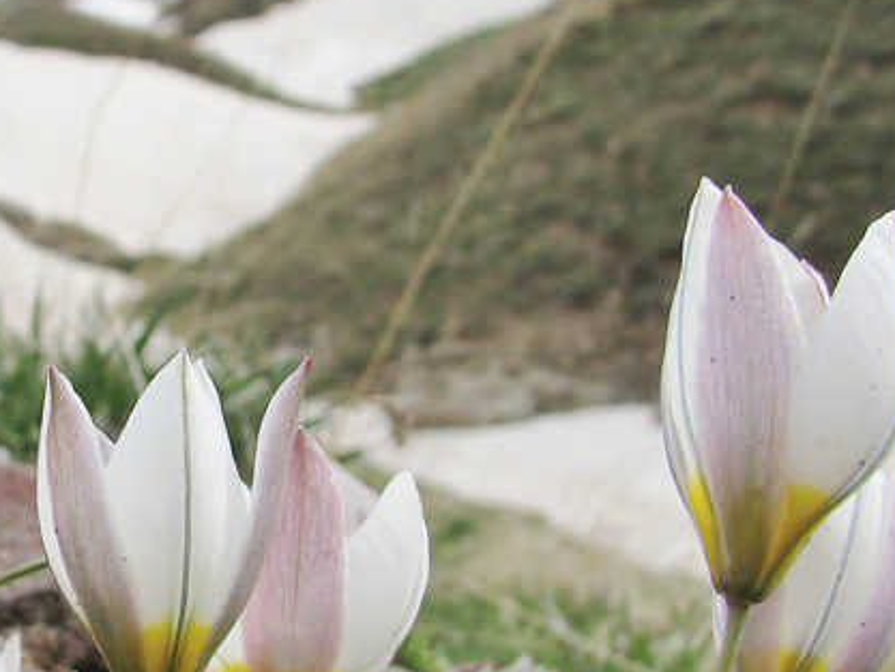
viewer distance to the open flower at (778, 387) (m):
0.25
